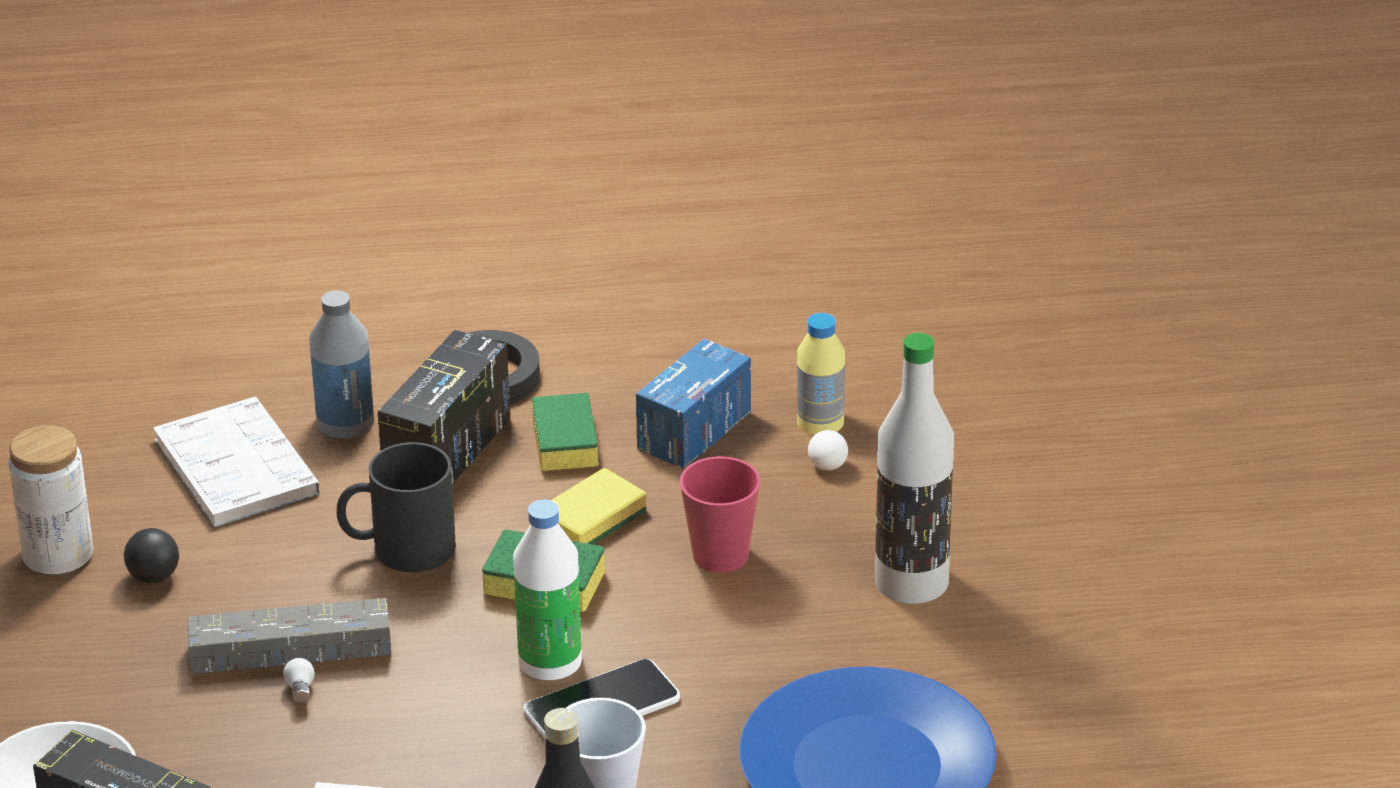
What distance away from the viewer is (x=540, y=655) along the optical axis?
3696mm

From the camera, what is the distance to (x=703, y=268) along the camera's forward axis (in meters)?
4.30

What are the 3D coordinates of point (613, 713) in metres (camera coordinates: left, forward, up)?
(0.083, 3.558, -0.305)

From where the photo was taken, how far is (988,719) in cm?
365.9

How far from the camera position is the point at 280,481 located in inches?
155.71

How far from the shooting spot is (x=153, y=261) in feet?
14.20

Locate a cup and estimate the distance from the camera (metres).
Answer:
(720, 511), 3.789 metres

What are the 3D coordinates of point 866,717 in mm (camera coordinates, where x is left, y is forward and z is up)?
(-164, 3657, -318)

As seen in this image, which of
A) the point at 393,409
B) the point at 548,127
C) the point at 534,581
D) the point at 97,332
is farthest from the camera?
the point at 548,127

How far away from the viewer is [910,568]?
377.9 centimetres

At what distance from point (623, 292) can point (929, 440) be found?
0.67m

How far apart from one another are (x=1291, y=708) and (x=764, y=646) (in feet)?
1.73

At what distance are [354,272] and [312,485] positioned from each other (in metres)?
0.42

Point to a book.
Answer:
(236, 461)

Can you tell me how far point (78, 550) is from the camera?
12.618ft

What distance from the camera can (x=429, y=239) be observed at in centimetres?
435.9

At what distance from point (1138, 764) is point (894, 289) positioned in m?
0.84

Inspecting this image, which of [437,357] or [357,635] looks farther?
[437,357]

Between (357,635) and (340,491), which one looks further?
(340,491)
